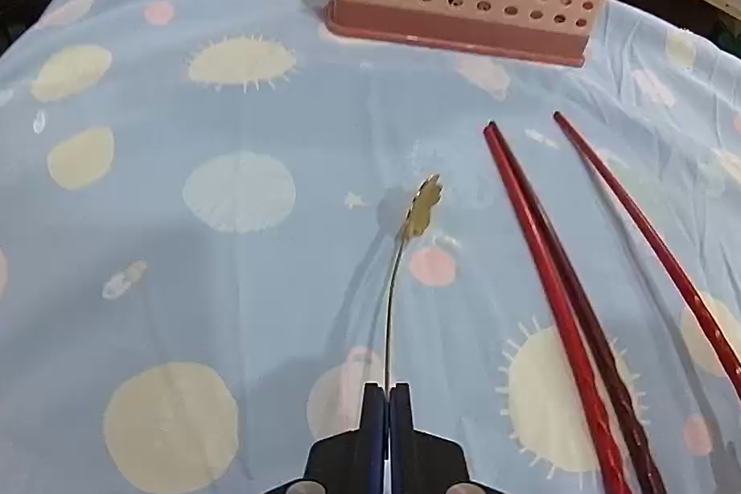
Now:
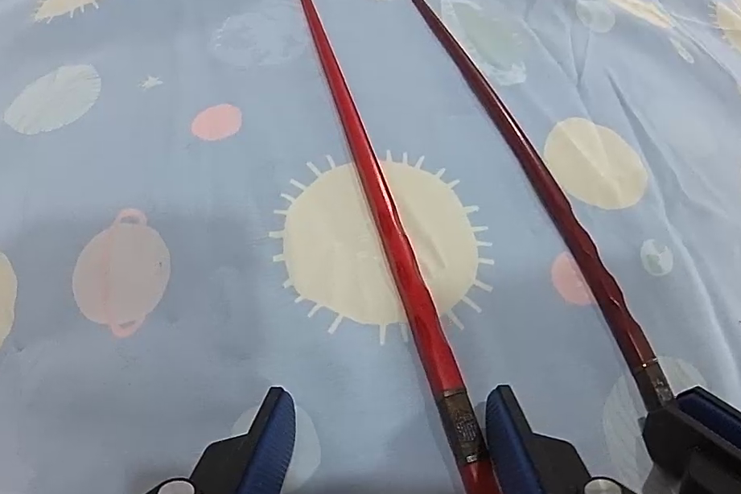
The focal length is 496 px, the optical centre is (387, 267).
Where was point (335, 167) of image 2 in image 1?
[541, 330]
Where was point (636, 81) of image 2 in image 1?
[739, 252]
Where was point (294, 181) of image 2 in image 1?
[509, 340]
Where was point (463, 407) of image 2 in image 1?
out of view
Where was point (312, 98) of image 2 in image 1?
[513, 254]
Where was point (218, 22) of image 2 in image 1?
[409, 143]
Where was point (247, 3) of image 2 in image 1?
[433, 126]
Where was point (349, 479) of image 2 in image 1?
out of view
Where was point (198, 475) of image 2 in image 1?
on the gripper
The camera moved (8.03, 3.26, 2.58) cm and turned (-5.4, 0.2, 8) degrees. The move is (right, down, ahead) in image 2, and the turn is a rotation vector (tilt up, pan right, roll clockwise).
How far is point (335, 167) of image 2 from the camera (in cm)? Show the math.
Same point in image 1: (541, 330)
Lens distortion: small
With the camera's turn undone = (541, 330) rotated by (5.4, -0.2, -8) degrees = (542, 261)
Shift in x = 542 − 335 = 207 px
Pixels from centre = 542 − 387 = 155 px
Depth = (focal length × move right − pixels from centre × move ahead) / shift = (496 × 8.03 − 155 × 2.58) / 207 = (3982.88 − 399.9) / 207 = 3582.98 / 207 = 17.3 cm
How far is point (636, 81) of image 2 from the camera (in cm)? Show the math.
Same point in image 1: (739, 252)
Lens distortion: too large to triangulate
Estimated depth ≈ 21.5 cm
